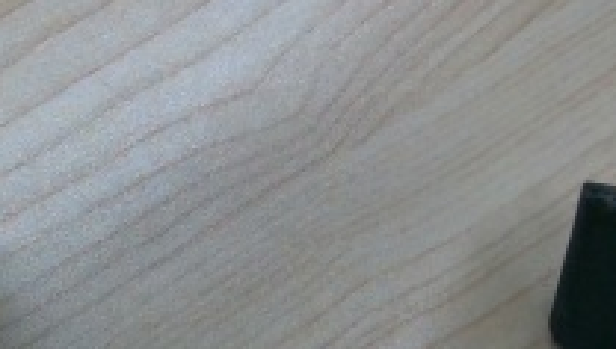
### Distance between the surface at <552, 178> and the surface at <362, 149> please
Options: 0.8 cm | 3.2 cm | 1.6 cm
3.2 cm

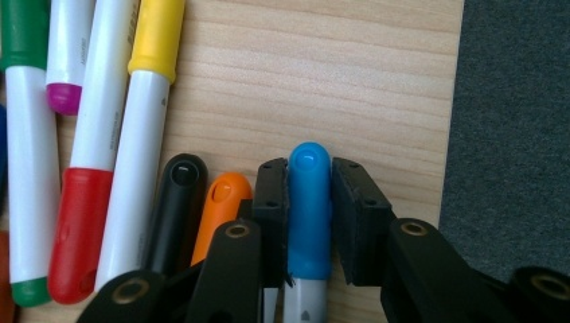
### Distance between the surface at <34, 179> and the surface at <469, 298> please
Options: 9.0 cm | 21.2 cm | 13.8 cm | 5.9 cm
13.8 cm

